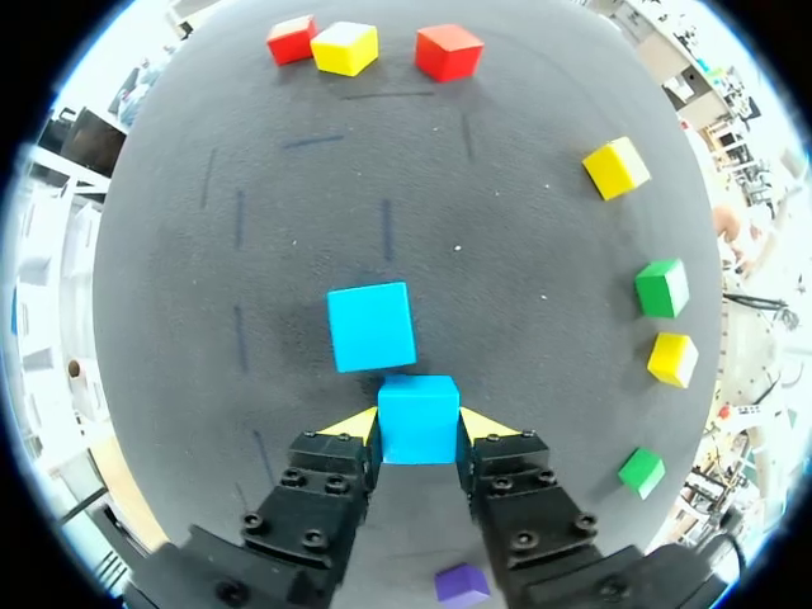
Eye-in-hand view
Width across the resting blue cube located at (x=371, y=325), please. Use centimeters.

3.1 cm

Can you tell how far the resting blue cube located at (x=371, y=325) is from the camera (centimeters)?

9.5 cm

